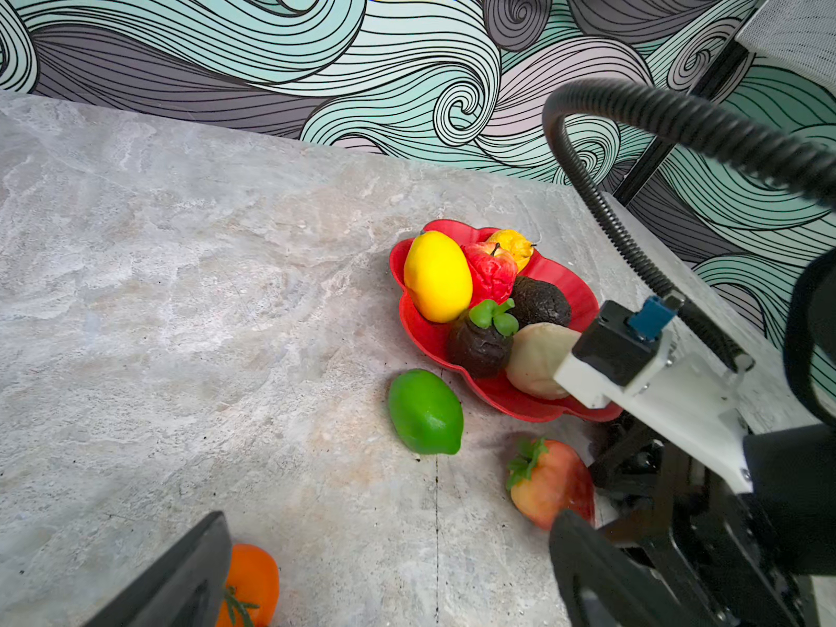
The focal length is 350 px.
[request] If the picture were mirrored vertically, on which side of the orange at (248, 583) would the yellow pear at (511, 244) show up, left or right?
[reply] right
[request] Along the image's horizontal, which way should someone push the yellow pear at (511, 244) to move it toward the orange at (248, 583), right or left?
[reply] left
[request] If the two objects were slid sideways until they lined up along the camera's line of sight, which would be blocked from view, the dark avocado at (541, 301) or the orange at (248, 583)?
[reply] the dark avocado
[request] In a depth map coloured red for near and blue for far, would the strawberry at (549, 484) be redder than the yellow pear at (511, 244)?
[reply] yes
